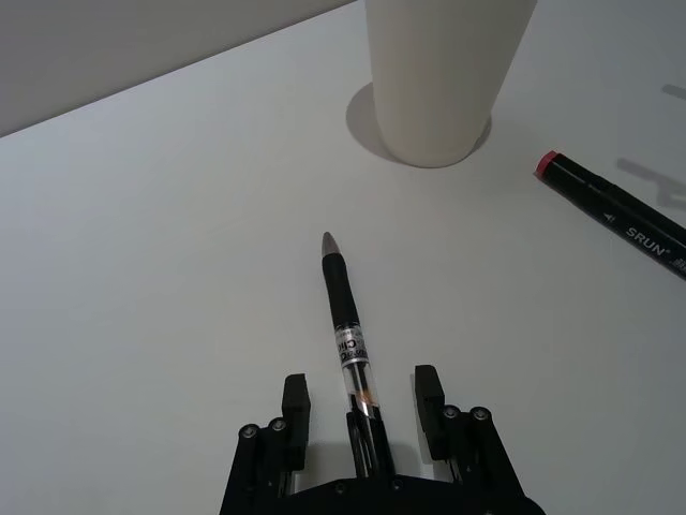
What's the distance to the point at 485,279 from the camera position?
I'd estimate 19.0 cm.
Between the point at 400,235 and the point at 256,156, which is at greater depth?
It's the point at 256,156.
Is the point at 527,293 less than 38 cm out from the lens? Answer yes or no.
yes
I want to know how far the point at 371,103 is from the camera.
About 26.6 cm from the camera.
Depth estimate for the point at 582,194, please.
About 21.2 cm.
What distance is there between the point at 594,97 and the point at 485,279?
They're about 15.7 cm apart.
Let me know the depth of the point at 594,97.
It's 25.9 cm away.
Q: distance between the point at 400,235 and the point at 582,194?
Just about 9.6 cm.
